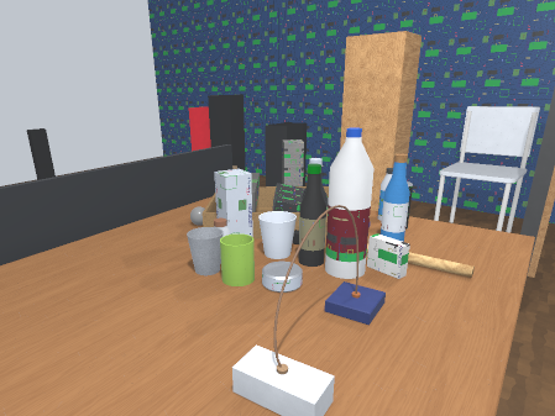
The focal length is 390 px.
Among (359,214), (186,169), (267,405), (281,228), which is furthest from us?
(186,169)

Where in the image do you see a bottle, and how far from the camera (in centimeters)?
[396,201], 99.1 centimeters

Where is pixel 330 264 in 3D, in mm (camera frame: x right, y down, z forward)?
(115, 126, 863)

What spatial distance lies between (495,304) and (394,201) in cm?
33.0

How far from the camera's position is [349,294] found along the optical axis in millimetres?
735

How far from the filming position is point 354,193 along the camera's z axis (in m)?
0.80

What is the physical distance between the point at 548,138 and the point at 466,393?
147.5 centimetres

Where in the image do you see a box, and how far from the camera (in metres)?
[235, 200], 0.959 metres

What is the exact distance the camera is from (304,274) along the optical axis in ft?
2.85

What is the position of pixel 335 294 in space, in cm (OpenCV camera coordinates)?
(10.8, 16.3, 73.4)

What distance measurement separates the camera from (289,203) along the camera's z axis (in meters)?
1.10

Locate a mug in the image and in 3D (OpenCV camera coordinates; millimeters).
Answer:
(237, 259), at (-82, 107, 796)

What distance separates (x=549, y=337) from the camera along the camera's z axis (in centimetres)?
168.5

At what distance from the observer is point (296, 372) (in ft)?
1.63

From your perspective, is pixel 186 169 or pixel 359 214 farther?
pixel 186 169

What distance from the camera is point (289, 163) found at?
1.32 m

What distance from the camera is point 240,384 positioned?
0.51m

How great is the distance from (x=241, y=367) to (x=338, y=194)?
0.42m

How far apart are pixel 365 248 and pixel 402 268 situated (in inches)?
3.50
